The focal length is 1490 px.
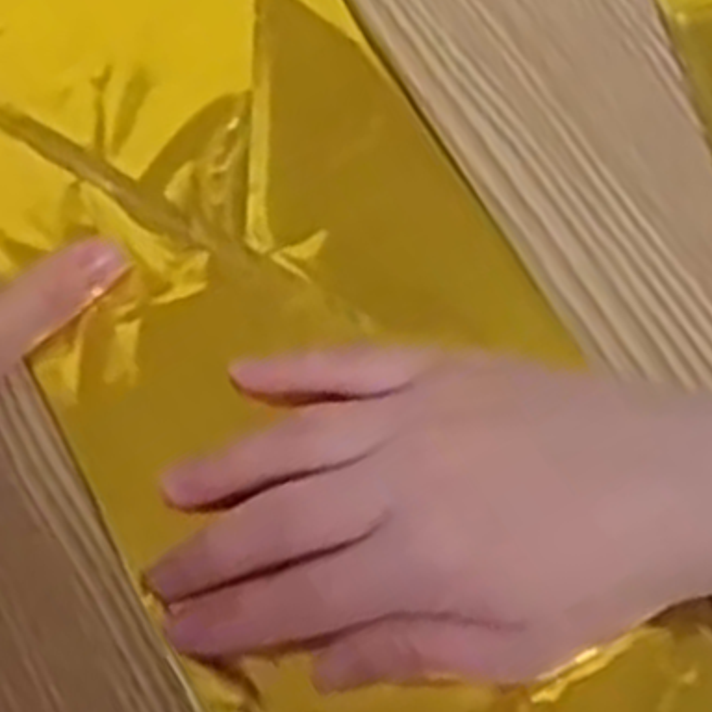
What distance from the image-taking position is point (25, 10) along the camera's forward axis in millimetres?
452

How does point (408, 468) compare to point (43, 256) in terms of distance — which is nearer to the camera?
point (408, 468)

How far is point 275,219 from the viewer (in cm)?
43.7

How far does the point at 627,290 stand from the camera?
44.3cm

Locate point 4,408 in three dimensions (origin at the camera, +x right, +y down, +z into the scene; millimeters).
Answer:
(-99, 15, 415)

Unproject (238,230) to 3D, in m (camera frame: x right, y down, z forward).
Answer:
(-0.035, -0.037, 0.435)

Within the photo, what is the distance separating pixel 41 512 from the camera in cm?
40.7

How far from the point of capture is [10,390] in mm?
416

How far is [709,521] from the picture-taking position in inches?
15.41

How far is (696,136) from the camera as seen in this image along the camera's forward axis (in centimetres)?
45.7

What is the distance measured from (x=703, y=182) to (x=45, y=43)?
0.201 meters

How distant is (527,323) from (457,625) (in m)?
0.097

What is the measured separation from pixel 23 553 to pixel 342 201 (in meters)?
0.137

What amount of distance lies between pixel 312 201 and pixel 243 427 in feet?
0.237

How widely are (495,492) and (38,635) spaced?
12.8cm

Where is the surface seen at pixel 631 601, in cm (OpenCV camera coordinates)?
(6.8, 6.1, 38.6)

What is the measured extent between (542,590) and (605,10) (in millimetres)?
188

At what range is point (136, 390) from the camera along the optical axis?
0.420 m

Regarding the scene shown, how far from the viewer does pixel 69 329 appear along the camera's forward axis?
1.392 feet
